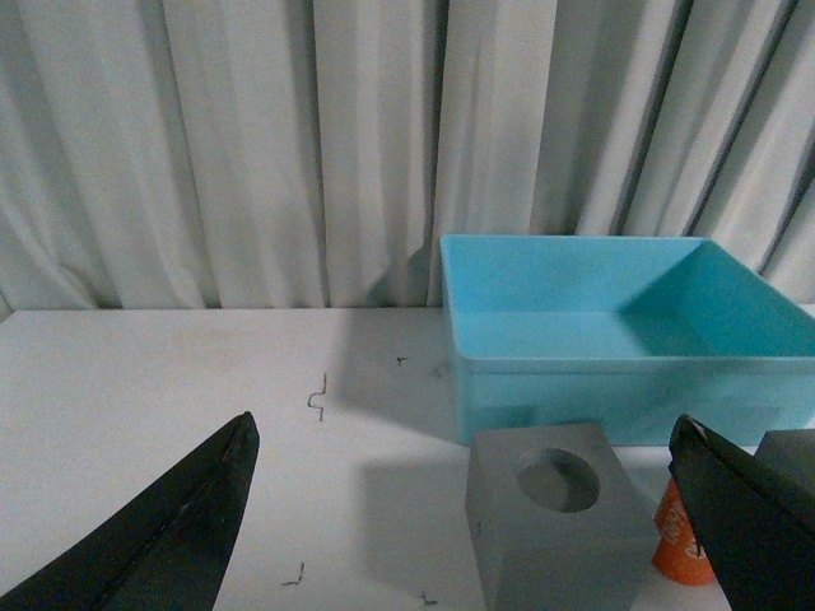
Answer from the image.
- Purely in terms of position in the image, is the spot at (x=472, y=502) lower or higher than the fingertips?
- lower
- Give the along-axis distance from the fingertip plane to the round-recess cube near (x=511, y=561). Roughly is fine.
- approx. 9 cm
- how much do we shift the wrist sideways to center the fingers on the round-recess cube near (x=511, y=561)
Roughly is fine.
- right: 5 cm
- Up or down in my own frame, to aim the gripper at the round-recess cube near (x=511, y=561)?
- down
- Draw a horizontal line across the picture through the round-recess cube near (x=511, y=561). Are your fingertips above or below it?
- above
